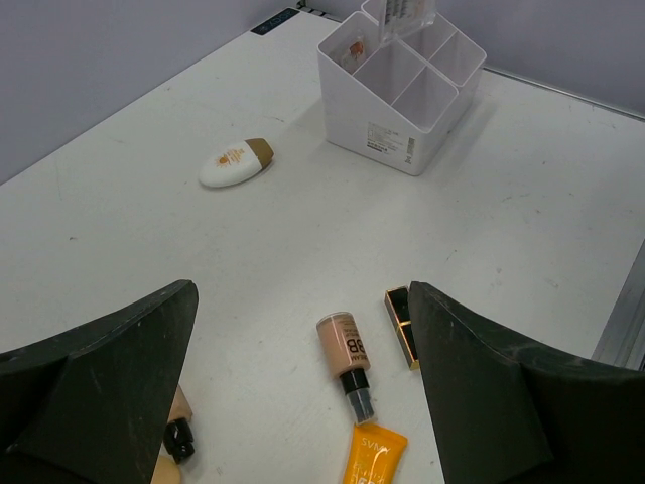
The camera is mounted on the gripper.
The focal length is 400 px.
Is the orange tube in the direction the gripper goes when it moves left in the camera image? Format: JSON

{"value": "no"}

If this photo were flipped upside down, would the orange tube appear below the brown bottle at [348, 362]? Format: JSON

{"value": "no"}

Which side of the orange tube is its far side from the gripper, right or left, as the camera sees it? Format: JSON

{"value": "right"}

